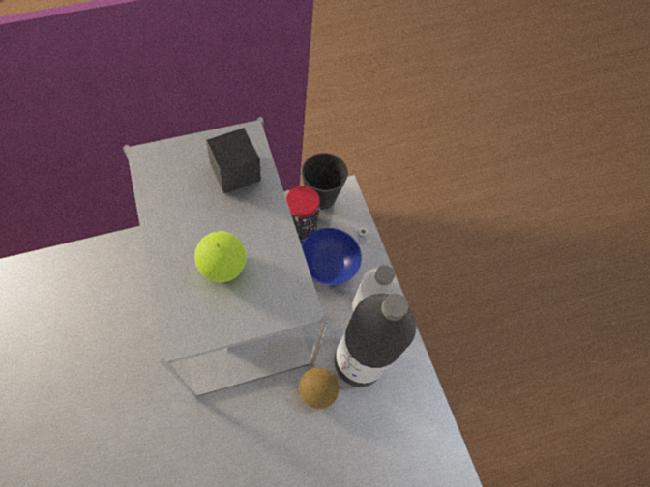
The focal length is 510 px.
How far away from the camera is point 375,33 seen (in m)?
2.32

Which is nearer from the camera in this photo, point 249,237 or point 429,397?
point 249,237

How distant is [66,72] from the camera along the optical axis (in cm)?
103.0

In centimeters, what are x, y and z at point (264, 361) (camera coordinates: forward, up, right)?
(87.5, -20.6, -10.5)

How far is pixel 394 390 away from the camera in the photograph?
88.7 cm

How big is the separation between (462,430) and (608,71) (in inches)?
68.37

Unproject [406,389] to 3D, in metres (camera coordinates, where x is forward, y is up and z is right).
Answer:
(0.889, -0.254, 0.141)

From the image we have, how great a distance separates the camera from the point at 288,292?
0.66 meters

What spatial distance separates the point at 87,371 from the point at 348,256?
513 millimetres

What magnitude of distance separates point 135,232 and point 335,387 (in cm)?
48.9

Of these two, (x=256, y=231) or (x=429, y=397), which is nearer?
(x=256, y=231)

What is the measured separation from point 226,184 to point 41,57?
0.59 m

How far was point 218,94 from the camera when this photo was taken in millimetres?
1232

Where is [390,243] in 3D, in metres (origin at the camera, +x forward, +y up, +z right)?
(1.860, 0.002, 0.236)

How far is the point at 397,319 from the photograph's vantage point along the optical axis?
24.71 inches

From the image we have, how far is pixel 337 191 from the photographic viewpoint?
0.96m

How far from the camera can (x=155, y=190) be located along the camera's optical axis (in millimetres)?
713

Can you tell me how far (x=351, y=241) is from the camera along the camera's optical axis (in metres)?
0.97

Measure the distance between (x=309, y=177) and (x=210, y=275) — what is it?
44.3 centimetres

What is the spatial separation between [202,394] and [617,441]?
140.0cm
